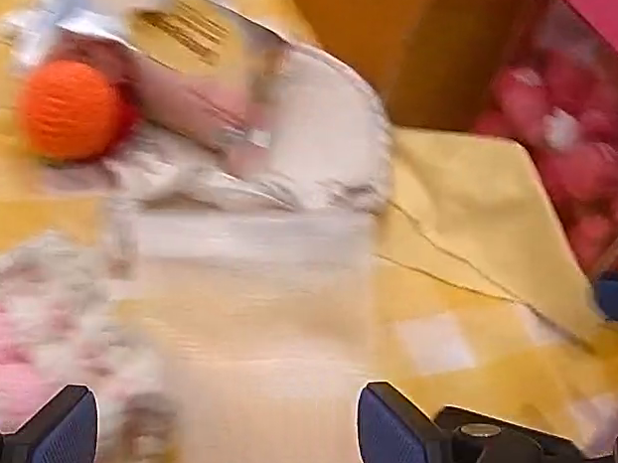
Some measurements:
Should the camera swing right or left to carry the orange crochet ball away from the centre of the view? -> right
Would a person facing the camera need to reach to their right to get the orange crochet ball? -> yes
